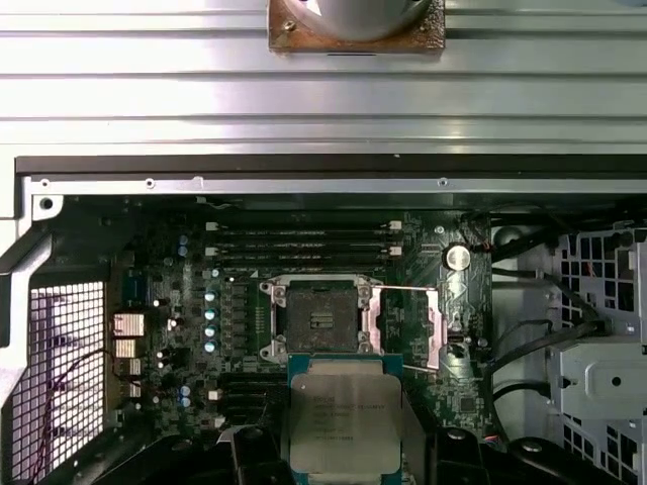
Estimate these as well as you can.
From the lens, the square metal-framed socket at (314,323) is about 33cm away.
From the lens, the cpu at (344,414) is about 15cm away.
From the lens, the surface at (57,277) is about 24cm away.
